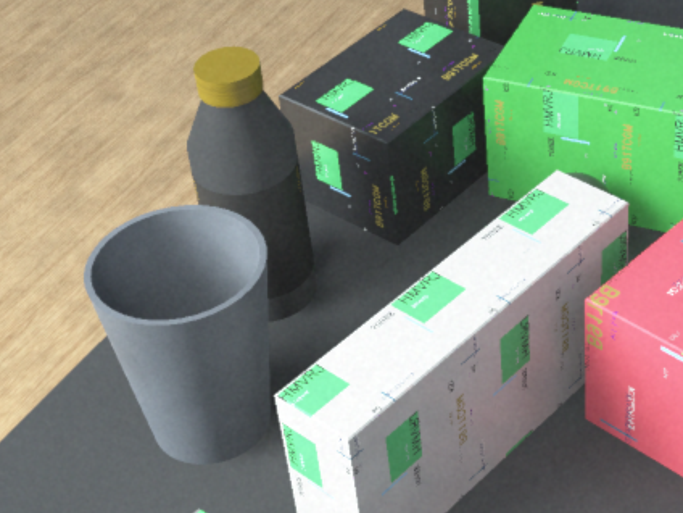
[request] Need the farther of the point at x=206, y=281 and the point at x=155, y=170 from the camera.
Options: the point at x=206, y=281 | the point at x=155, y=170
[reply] the point at x=155, y=170
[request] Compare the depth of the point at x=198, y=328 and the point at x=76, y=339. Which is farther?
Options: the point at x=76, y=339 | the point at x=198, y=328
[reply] the point at x=76, y=339
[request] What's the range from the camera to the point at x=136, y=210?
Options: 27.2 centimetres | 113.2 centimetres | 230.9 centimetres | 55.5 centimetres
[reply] 230.9 centimetres
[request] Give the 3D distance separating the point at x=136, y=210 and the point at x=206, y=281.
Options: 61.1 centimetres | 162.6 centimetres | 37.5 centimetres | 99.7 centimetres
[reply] 162.6 centimetres
